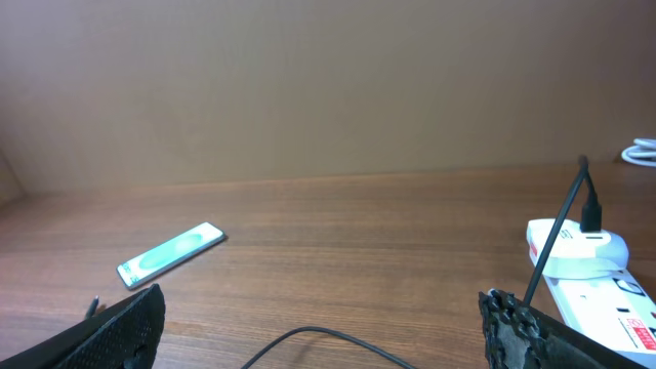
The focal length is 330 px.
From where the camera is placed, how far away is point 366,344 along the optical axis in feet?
0.981

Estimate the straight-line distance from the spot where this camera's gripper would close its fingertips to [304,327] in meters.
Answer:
0.257

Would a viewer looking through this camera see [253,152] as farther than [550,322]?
Yes

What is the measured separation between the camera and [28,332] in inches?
15.19

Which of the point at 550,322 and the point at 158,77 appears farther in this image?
the point at 158,77

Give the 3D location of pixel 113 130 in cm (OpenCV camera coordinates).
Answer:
(-46.9, -11.8, 73.2)

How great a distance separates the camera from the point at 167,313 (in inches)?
14.89

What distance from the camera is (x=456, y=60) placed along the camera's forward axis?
0.522 m

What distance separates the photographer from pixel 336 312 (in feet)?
1.115

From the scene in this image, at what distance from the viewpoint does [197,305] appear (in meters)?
0.381

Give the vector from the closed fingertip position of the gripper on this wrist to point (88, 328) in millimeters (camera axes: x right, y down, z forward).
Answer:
(-48, -5, -27)

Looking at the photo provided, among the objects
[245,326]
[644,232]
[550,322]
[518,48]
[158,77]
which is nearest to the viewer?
[550,322]

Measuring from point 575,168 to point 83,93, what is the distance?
0.951m

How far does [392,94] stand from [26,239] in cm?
72.6

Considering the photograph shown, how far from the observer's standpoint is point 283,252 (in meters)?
0.451

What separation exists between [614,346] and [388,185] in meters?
0.375

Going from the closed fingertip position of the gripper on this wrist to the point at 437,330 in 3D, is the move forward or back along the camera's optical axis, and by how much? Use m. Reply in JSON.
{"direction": "forward", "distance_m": 0.206}

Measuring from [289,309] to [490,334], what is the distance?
0.954ft

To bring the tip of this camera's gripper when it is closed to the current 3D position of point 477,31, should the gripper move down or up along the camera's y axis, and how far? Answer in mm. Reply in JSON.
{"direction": "up", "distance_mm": 265}

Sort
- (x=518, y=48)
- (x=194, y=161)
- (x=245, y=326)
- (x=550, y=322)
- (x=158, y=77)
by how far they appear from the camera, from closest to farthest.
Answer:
(x=550, y=322) → (x=245, y=326) → (x=518, y=48) → (x=158, y=77) → (x=194, y=161)

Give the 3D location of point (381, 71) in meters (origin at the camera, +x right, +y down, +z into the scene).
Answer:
(0.095, -0.187, 0.553)

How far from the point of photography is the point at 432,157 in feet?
1.963

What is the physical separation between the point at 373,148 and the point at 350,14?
227 millimetres

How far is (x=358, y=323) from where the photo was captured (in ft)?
1.061

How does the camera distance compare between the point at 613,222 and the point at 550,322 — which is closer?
the point at 550,322

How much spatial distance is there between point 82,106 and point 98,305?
0.513 meters

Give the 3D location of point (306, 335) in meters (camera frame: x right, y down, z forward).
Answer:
(-0.017, 0.146, 0.319)
